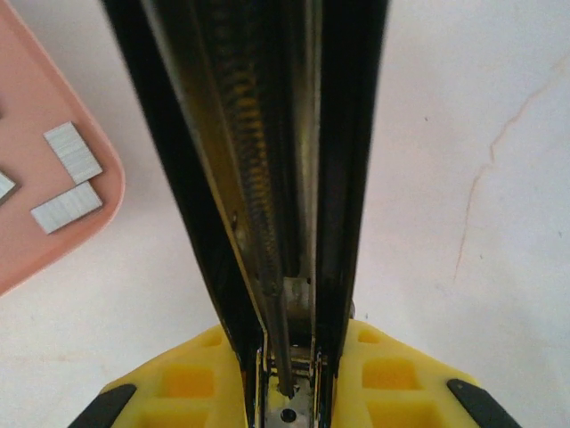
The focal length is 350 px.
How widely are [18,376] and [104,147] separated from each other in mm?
106

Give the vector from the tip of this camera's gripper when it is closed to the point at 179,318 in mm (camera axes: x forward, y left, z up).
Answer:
(75, 53, -16)

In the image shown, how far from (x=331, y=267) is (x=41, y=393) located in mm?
164

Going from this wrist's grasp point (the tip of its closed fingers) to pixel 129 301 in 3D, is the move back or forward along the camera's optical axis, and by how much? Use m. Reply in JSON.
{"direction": "forward", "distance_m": 0.069}

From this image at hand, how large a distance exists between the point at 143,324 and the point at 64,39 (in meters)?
0.131

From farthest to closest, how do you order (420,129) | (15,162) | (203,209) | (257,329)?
1. (420,129)
2. (15,162)
3. (257,329)
4. (203,209)

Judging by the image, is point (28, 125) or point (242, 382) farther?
point (28, 125)

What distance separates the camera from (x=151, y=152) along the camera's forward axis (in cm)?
16.2

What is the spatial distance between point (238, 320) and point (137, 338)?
11.8 cm

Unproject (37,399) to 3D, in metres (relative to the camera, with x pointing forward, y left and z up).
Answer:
(0.153, 0.109, -0.082)

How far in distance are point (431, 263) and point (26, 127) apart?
0.217m

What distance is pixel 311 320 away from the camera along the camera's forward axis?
7.0 centimetres

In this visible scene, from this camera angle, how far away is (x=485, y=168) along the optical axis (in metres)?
0.217

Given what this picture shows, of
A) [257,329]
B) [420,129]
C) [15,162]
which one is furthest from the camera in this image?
[420,129]

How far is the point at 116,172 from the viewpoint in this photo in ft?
0.515

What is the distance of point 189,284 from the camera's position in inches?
6.68

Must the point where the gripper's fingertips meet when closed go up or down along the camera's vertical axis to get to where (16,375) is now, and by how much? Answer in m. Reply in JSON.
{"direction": "down", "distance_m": 0.036}

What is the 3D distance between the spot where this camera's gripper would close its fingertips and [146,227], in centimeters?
10.0

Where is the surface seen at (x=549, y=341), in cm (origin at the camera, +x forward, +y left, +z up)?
(23.8, -18.1, -8.8)

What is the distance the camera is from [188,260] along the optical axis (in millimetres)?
169

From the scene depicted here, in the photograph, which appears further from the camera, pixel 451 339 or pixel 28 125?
pixel 451 339

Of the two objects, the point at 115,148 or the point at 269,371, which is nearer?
the point at 269,371

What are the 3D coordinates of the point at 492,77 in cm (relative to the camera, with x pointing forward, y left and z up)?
(21.5, -12.9, 8.5)

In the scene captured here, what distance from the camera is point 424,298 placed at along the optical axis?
0.683 ft

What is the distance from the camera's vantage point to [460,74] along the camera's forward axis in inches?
8.21

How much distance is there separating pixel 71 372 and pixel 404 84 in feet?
0.733

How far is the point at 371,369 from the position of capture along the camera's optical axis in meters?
0.070
